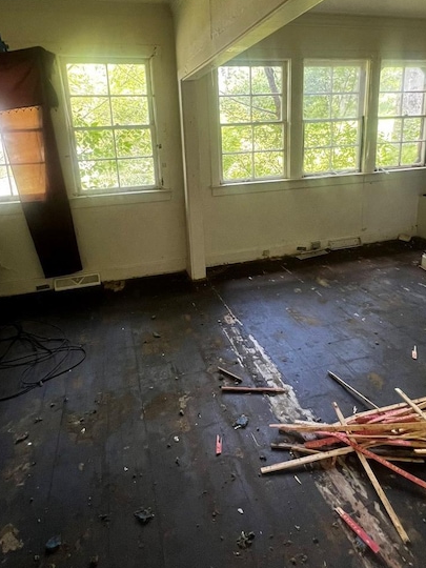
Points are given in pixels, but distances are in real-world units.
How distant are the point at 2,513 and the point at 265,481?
1.14 meters

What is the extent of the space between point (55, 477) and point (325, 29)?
4.38 meters

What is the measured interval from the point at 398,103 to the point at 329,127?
100 centimetres

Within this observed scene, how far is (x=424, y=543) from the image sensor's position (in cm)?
151

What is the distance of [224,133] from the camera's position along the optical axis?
349 centimetres

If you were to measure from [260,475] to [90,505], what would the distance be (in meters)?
0.75

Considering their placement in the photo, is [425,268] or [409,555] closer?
[409,555]

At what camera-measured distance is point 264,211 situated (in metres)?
3.92

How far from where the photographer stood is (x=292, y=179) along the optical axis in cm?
386

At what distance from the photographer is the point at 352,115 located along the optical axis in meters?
3.80

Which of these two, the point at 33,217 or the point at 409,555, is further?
the point at 33,217

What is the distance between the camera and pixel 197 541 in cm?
155

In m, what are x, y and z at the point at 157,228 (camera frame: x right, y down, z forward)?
(-0.60, -0.64, 3.67)

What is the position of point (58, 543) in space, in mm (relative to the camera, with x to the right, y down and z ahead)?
(-603, 974, 1563)

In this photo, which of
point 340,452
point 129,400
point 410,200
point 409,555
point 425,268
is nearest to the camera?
point 409,555

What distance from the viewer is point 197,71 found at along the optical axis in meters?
2.45

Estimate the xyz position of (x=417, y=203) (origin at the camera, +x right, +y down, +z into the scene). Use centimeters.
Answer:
(269, -111, 445)

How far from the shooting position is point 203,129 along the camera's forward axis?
338 centimetres

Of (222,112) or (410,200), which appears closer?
(222,112)

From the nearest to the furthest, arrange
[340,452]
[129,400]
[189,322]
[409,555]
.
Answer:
[409,555] → [340,452] → [129,400] → [189,322]

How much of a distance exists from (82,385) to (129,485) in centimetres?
81

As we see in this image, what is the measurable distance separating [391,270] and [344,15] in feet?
9.21

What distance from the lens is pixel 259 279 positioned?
3668mm
